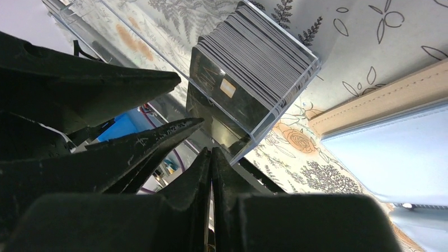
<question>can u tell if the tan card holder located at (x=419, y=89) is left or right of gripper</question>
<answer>right</answer>
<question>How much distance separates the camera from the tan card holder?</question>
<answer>10.0 centimetres</answer>
